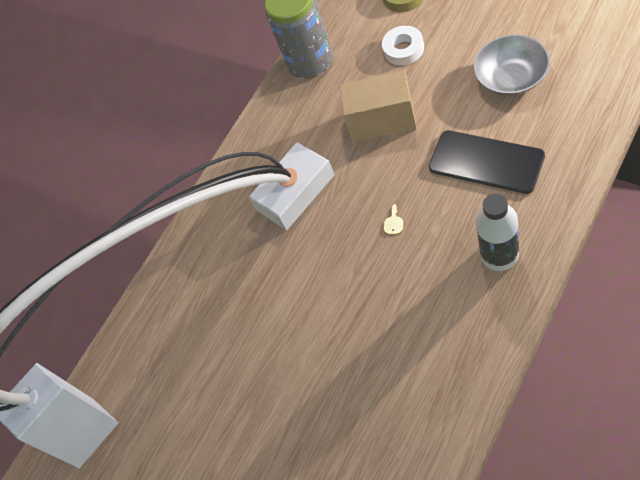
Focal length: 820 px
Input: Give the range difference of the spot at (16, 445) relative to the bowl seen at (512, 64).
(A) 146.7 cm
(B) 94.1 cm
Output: B
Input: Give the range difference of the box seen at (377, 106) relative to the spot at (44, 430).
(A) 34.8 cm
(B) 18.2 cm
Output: B
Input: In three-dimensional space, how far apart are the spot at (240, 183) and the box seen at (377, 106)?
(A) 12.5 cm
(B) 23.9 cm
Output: B
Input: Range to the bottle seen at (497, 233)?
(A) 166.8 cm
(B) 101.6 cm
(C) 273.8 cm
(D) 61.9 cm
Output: B
